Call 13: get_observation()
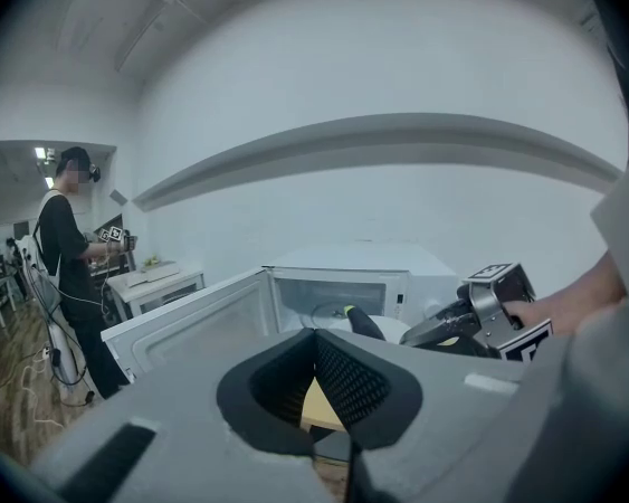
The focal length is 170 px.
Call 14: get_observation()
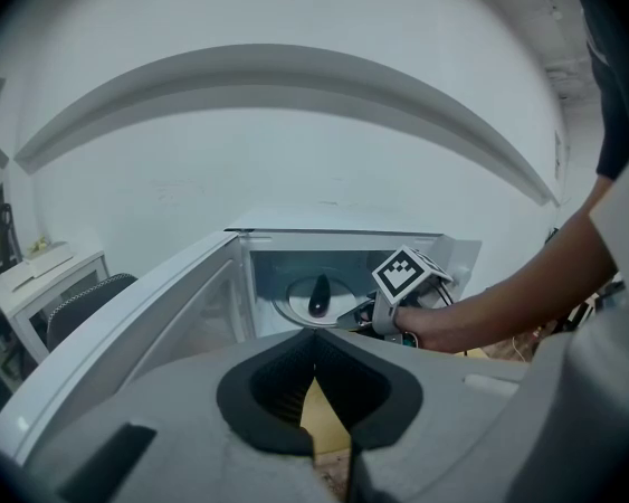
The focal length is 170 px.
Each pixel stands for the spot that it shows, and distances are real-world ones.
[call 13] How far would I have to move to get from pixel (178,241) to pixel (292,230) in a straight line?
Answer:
Estimated: 114.7 cm.
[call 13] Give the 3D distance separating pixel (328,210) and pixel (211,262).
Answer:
They're about 93.3 cm apart.
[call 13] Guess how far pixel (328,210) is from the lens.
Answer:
About 80.4 cm from the camera.
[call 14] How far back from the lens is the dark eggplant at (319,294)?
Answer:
Maybe 38.2 cm.
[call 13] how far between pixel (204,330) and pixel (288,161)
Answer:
Just about 84.1 cm.
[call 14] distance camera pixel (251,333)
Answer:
Its depth is about 26.2 cm.
